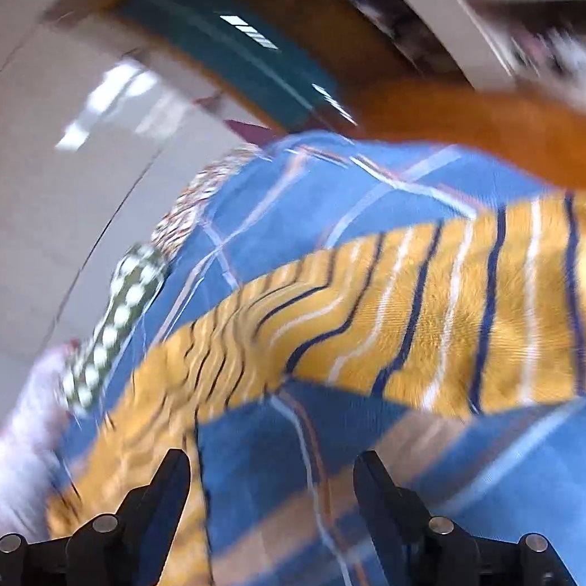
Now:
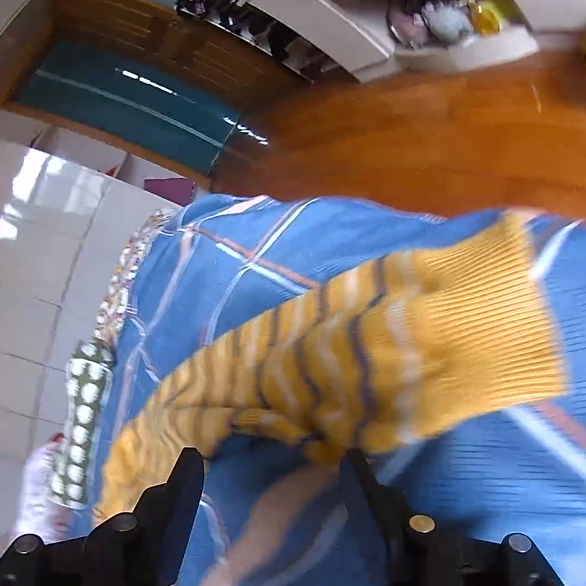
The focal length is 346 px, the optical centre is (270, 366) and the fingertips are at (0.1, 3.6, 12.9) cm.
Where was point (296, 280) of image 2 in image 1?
[463, 200]
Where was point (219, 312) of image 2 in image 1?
[350, 219]
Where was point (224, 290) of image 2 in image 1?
[356, 201]
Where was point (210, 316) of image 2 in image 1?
[336, 222]
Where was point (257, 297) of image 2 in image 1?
[406, 210]
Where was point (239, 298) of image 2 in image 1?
[380, 210]
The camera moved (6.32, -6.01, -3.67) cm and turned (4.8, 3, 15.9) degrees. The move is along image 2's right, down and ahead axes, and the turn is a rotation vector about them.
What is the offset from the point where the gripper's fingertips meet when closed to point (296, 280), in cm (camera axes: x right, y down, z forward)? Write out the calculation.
Same point in image 1: (463, 200)
Lens distortion: too large to triangulate
Depth by eye ≈ 23.3 cm
Right of the camera = (x − centre x) × depth / focal length = (296 − 270) × 23.3 / 346 = 1.8 cm
Down from the camera = (y − centre y) × depth / focal length = (280 − 366) × 23.3 / 346 = -5.8 cm
Offset = (right, down, depth) − fingertips = (1.8, -5.8, 23.3) − (0.1, 3.6, 12.9) = (1.7, -9.4, 10.4) cm
Between the fingers? no
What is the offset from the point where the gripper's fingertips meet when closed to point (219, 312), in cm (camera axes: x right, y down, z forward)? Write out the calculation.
Same point in image 1: (350, 219)
Lens distortion: too large to triangulate
Depth by eye ≈ 31.1 cm
Right of the camera ≈ -4.7 cm
Down from the camera ≈ -5.0 cm
Offset = (right, down, depth) − fingertips = (-4.7, -5.0, 31.1) − (0.1, 3.6, 12.9) = (-4.8, -8.6, 18.2) cm
Between the fingers? no
